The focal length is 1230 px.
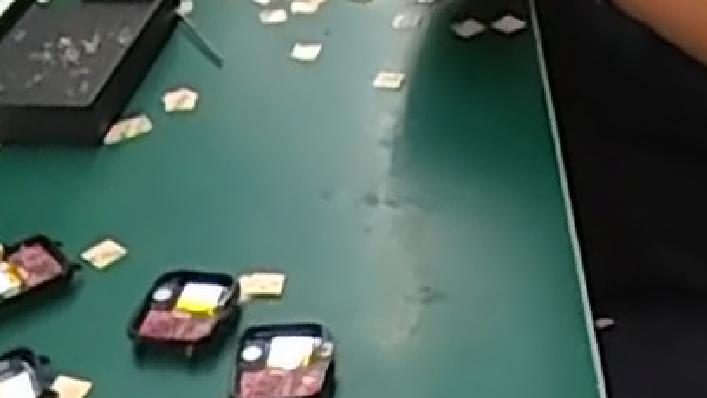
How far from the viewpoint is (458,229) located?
564mm

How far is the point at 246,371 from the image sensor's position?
1.567ft

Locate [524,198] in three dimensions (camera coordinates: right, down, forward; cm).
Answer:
(8.3, 0.0, 59.3)

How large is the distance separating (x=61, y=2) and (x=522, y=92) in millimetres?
282

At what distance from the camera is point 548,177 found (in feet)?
1.974

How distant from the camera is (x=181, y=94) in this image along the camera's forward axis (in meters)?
0.661

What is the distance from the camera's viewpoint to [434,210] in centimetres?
57.3

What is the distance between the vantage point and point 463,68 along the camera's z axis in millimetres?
684

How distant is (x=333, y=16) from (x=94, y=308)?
276 mm

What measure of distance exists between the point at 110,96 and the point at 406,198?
174mm

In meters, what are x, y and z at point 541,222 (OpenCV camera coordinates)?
(0.088, 0.011, 0.571)

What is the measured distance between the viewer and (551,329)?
0.533 metres

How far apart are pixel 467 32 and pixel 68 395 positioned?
1.098 feet

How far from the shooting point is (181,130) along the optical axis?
2.145 feet

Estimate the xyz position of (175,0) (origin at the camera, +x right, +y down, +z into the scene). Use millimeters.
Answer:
(-105, -118, 738)

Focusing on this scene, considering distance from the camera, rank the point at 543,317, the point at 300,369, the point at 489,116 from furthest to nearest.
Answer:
the point at 489,116
the point at 543,317
the point at 300,369

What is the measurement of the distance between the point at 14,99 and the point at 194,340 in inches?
8.60

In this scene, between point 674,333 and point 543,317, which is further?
point 674,333

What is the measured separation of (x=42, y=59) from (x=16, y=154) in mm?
67

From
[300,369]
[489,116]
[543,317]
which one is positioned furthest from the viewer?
[489,116]

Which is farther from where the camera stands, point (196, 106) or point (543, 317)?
point (196, 106)

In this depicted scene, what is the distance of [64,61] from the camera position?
67.9 cm
